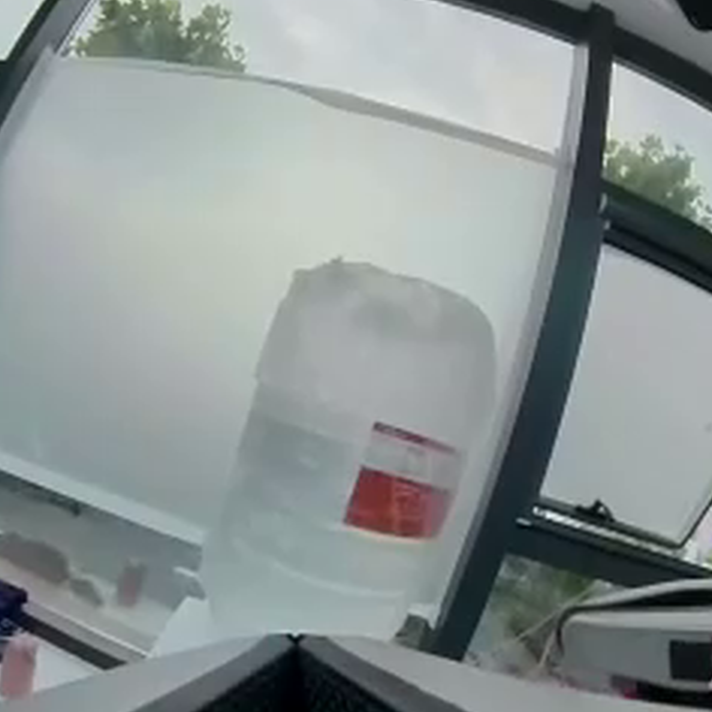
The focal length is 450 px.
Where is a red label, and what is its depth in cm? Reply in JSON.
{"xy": [399, 496], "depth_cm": 41.3}
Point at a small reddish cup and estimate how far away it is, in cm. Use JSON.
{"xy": [19, 662], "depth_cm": 78.2}
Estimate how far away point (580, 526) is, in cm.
95.0
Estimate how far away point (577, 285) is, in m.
0.93
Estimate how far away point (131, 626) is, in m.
1.10
